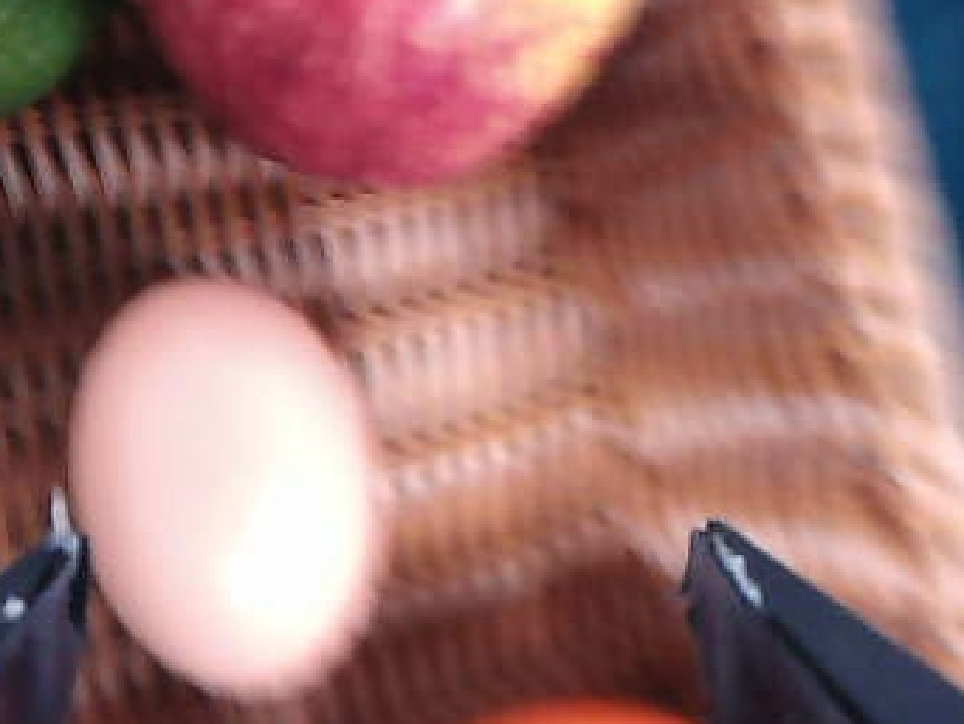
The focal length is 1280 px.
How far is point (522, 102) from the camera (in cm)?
17.1
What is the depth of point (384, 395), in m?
0.218
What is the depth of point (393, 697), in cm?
21.4
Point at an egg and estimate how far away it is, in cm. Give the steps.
Position in the image: (226, 485)
Edges: (226, 283), (226, 694)
Span in pixels = 694 − 283 = 411 px
True span ≈ 5.9 cm
Depth = focal length × true span ÷ span in pixels = 1280 × 5.9 ÷ 411 = 18.4 cm
